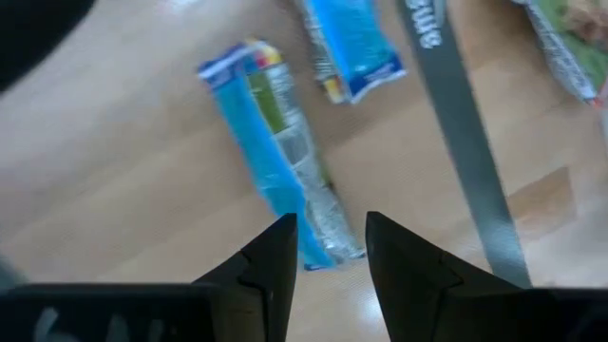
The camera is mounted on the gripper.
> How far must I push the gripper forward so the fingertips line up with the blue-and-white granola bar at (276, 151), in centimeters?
5 cm
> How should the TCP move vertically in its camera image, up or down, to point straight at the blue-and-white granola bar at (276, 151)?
up
